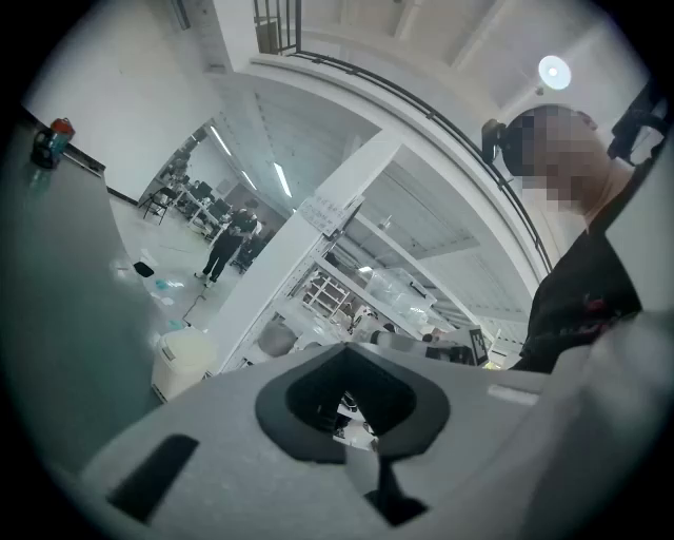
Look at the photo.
Okay, how far behind point <463, 182> does point <203, 193> sit (m)? Tell me briefly.

Roughly 2.61 m.

depth check: point <377, 285> vs point <289, 169>, which is farther
Answer in a sentence.

I think point <289, 169>.

Is point <324, 237> or point <415, 170> the nearer one? Tell me briefly.

point <324, 237>

Work out how far point <391, 296> is from the camera's viewpoint. [m] Answer in a sentence.

The camera is 1.17 m from point <391, 296>.

Length of the straight line joining point <289, 169> and point <324, 237> (m)? Tell me briefly.

Around 3.36 m, point to point.

